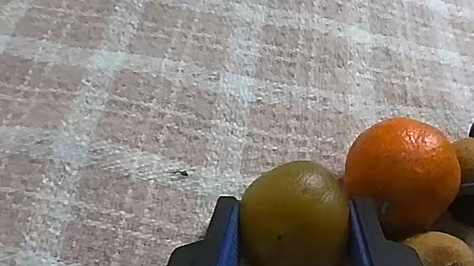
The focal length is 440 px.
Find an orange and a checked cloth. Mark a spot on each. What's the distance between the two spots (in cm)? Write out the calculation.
Orange: at (404, 172), depth ≈ 12.3 cm
Checked cloth: at (90, 23), depth ≈ 15.3 cm
Difference across the image ≈ 12.1 cm
Depth difference = 15.3 - 12.3 = 3.0 cm
Total distance = √(difference across the image² + depth difference²) = √(12.1² + 3.0²) = 12.5 cm
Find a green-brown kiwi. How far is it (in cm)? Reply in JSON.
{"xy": [295, 220], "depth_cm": 10.8}
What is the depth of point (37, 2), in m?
0.15
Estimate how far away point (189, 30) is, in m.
0.17
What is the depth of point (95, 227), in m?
0.11
